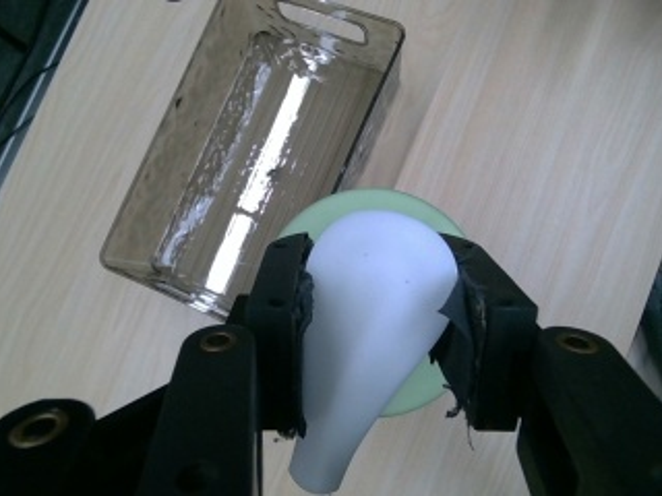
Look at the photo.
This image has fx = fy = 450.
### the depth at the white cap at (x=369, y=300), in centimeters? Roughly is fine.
9 cm

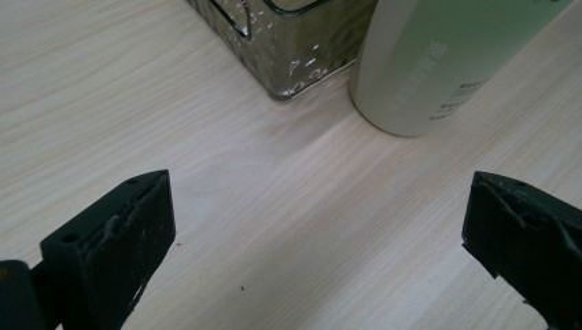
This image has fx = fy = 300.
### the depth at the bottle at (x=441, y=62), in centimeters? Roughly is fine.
15 cm

